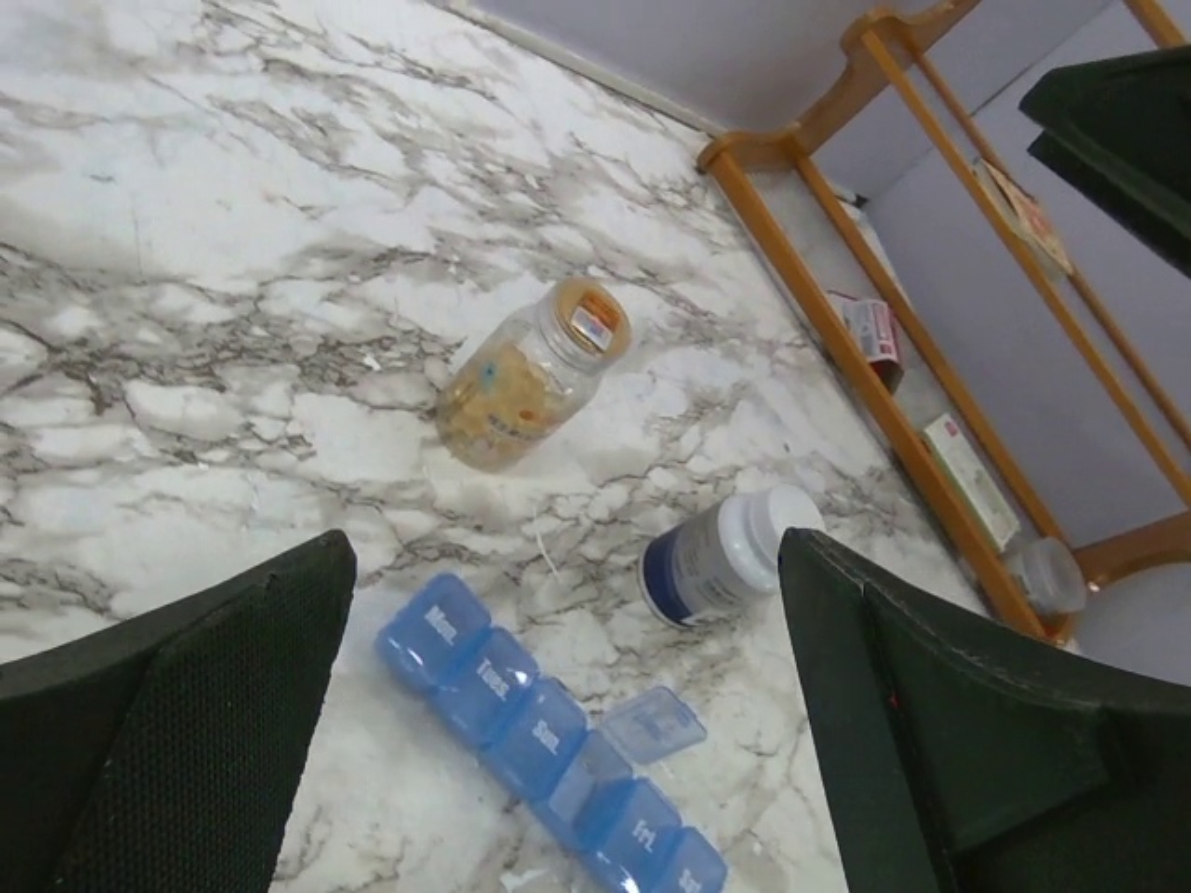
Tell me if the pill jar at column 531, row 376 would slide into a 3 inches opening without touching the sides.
Yes
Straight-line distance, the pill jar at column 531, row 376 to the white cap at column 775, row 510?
4.8 inches
